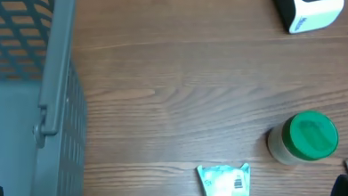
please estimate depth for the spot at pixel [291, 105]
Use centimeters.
50.2
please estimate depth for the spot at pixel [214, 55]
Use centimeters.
52.4
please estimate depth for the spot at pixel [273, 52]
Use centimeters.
53.2
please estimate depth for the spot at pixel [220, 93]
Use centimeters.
50.1
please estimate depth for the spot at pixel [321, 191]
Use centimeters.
46.0
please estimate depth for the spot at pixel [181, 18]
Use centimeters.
54.4
